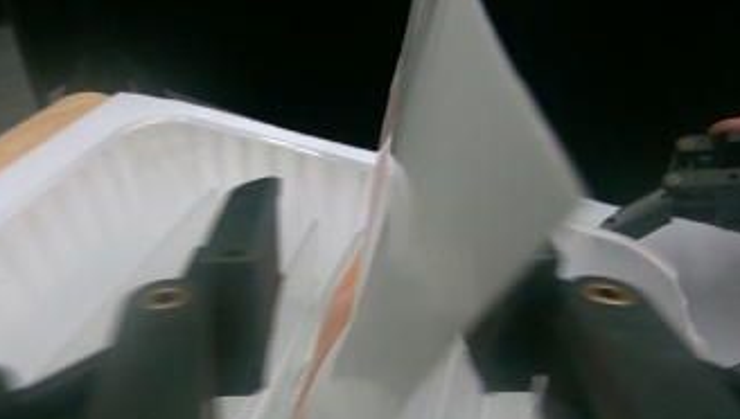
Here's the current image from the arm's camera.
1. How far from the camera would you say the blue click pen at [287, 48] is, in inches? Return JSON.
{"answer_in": null}
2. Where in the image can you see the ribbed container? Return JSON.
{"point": [131, 149]}
